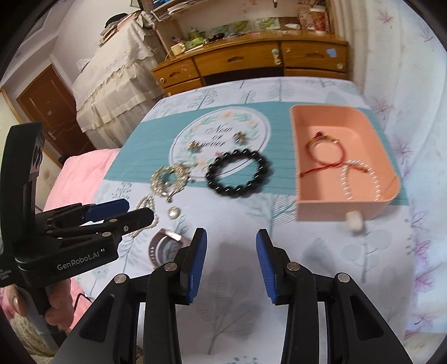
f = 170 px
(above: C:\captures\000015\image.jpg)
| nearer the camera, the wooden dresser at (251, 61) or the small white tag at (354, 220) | the small white tag |
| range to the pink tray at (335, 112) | 8.8 inches |
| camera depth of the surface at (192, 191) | 10.4 inches |
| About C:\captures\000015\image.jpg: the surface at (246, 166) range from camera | 10.2 inches |
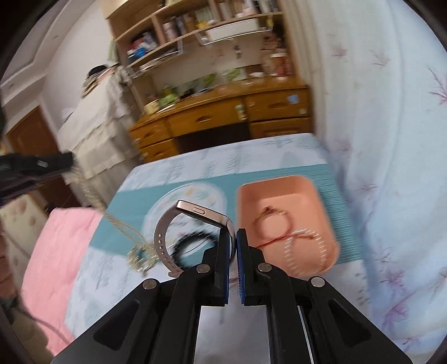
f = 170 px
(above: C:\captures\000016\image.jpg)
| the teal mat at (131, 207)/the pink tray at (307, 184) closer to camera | the pink tray |
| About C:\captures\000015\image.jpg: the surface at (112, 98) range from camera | 39.4 inches |
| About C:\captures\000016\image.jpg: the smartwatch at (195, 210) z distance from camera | 4.8 inches |
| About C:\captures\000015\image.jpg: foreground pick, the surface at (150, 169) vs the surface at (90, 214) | the surface at (90, 214) |
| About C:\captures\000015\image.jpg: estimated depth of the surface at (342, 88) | 12.3 inches |
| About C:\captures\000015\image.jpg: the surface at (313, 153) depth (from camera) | 9.2 inches |
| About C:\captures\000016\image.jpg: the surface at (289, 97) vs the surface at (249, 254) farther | the surface at (289, 97) |
